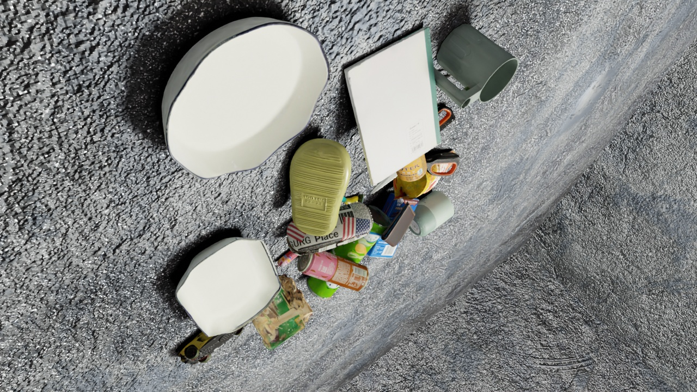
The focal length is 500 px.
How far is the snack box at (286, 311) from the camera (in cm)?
102.3
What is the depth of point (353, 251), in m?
1.072
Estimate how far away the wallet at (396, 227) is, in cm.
109.2
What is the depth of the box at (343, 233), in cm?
91.0
